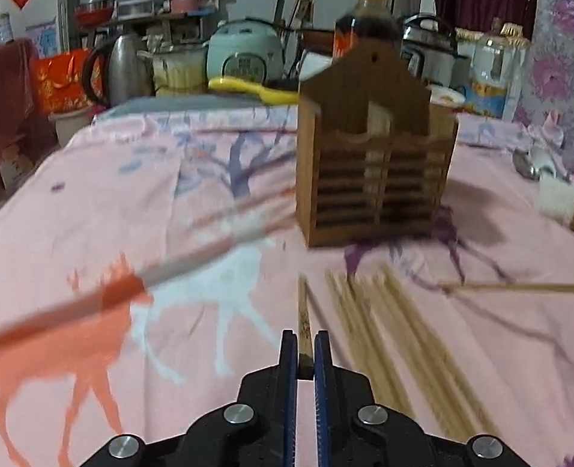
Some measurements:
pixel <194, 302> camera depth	12 in
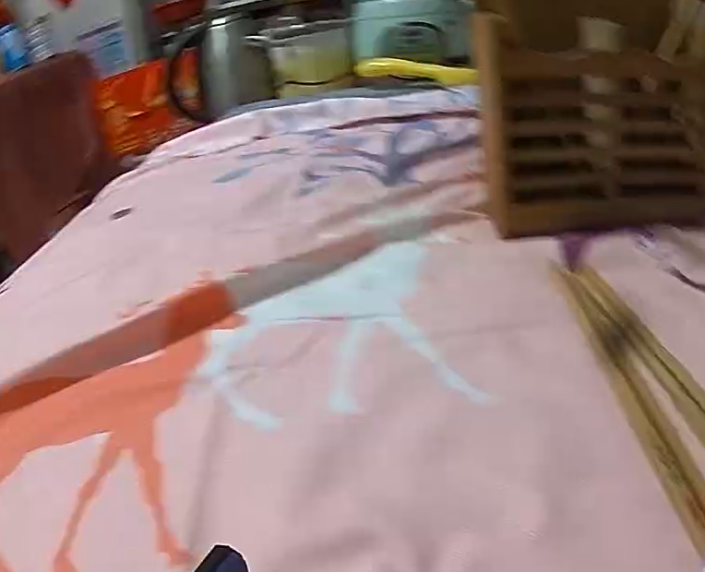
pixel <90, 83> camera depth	77 in
